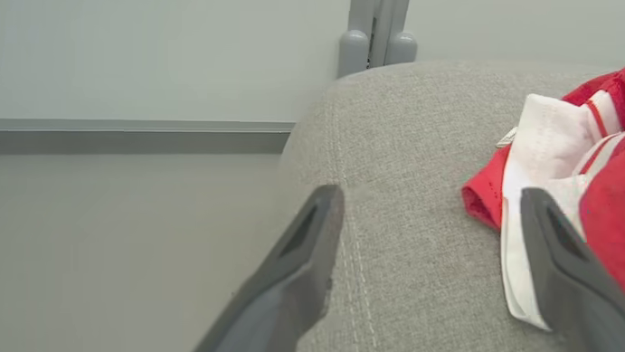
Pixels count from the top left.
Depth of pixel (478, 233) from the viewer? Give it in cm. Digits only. 20.7
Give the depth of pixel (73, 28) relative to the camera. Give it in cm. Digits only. 61.8
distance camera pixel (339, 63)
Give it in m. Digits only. 0.649
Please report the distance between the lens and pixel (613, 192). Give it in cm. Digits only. 12.9
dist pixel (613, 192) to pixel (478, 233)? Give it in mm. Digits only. 84
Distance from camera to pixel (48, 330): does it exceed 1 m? no
